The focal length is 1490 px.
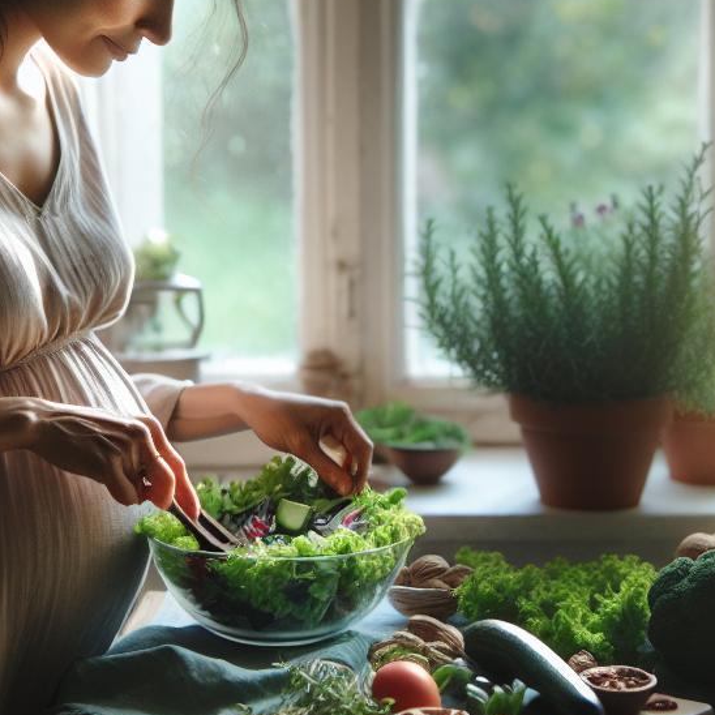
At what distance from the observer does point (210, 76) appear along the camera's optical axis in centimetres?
256

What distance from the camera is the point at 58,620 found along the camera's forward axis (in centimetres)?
169

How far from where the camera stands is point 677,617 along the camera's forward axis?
160 cm

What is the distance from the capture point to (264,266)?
268cm

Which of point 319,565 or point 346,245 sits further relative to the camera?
point 346,245

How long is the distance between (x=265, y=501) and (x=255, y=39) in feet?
3.38

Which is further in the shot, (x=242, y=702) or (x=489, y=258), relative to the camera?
(x=489, y=258)

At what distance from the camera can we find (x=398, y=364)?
2.65m

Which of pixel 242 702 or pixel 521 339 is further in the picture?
pixel 521 339

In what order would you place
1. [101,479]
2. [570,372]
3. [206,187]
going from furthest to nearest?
[206,187], [570,372], [101,479]

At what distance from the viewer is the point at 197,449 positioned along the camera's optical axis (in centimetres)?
262

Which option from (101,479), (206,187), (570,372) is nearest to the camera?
(101,479)

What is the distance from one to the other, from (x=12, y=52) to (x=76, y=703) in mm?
712

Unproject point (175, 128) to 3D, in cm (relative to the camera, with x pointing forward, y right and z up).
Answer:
(265, -32, 41)

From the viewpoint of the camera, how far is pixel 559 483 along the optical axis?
2322 millimetres

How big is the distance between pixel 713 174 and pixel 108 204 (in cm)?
115

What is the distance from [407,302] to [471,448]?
0.28 metres

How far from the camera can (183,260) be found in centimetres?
269

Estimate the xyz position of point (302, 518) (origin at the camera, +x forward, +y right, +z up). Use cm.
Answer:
(181, -7, -19)

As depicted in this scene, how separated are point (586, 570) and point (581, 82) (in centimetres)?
106

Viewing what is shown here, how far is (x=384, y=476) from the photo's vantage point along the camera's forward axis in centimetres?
246

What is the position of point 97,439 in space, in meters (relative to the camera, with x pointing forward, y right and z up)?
(1.56, -0.27, -0.08)

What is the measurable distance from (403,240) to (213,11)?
82cm
